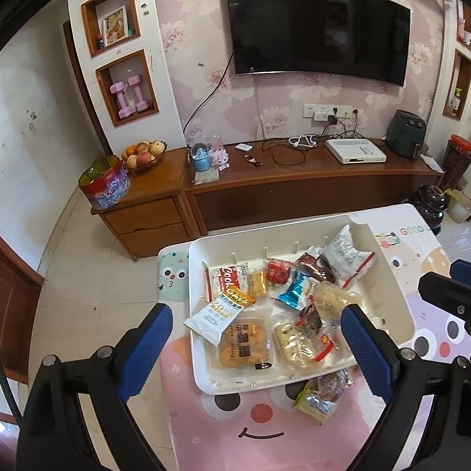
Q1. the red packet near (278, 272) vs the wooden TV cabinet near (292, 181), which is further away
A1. the wooden TV cabinet

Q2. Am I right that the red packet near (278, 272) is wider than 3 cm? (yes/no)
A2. yes

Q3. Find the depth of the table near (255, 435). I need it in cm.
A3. 24.7 cm

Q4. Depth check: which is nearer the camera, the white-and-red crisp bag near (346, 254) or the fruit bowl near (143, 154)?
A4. the white-and-red crisp bag

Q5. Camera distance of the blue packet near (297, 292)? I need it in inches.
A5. 14.0 in

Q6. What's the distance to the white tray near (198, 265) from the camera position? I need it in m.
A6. 0.372 m

